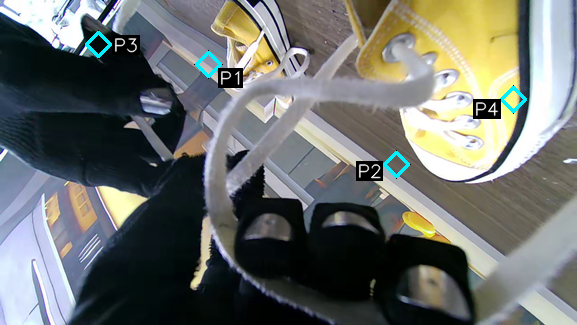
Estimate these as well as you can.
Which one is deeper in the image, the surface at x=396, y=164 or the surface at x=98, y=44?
the surface at x=396, y=164
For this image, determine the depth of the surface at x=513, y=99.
approx. 10.2cm
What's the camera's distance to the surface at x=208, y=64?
approx. 66.8cm
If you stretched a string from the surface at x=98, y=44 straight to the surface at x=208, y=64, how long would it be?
approx. 58.3cm
